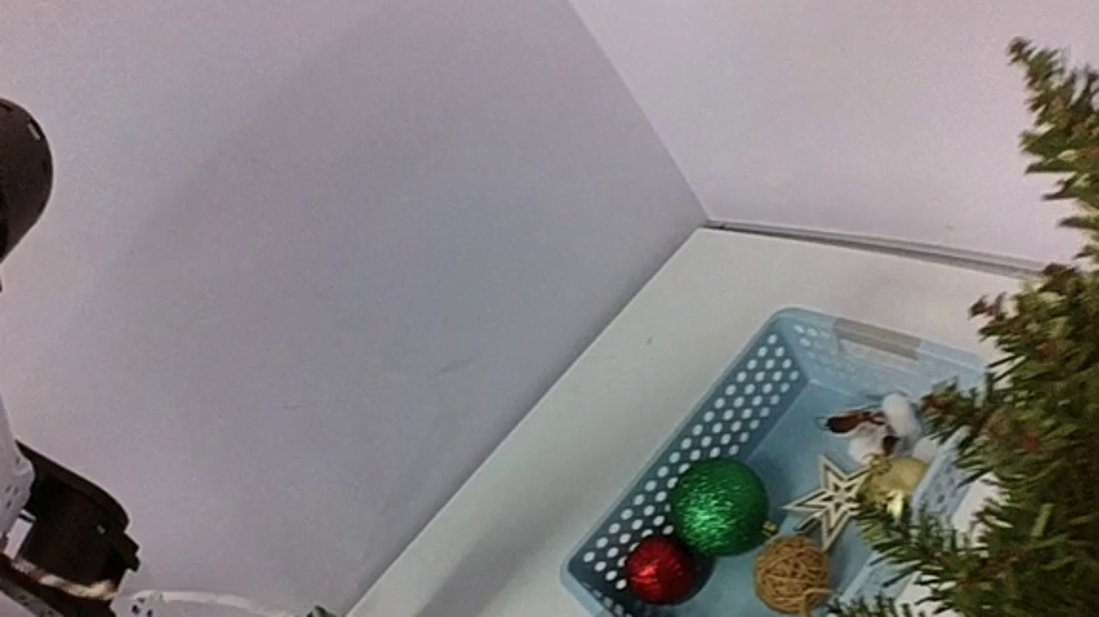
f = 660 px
Q: If this image were split down the middle into two tiles, which tile would lack the gold star, right or left?
A: Left
Q: With x increasing rightward, is the step dx from the gold ball at (x=789, y=566) to the image centre positive?
A: No
